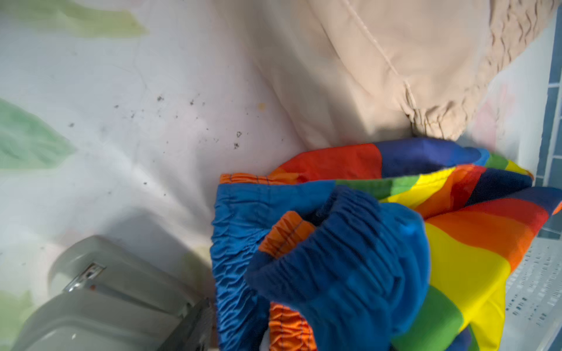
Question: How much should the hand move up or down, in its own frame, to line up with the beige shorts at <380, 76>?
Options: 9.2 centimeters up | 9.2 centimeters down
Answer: 9.2 centimeters up

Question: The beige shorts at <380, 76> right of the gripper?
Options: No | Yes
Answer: Yes

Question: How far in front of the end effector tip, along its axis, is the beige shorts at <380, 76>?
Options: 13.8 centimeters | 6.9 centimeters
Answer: 6.9 centimeters

